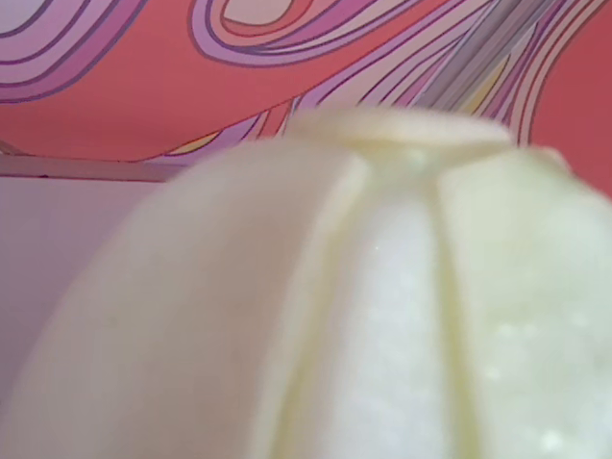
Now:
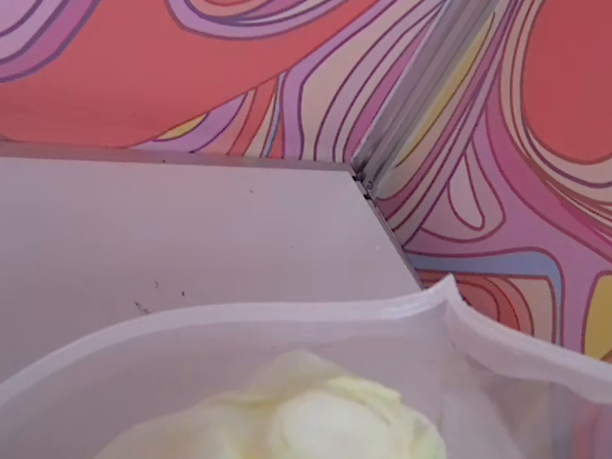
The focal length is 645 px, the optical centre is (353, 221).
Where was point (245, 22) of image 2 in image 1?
[266, 52]
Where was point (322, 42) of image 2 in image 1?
[338, 71]
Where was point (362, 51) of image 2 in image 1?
[377, 79]
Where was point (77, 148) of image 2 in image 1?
[91, 164]
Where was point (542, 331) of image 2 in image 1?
hidden
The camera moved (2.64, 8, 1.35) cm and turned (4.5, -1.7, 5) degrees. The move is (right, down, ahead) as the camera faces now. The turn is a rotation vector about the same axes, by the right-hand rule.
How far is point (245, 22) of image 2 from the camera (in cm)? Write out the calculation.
Match in image 1: (266, 52)
Lens distortion: small, but non-square pixels can throw off triangulation
Depth: about 60.4 cm
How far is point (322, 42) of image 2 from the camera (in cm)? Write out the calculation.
Match in image 1: (338, 71)
Lens distortion: small, but non-square pixels can throw off triangulation
Depth: about 66.5 cm
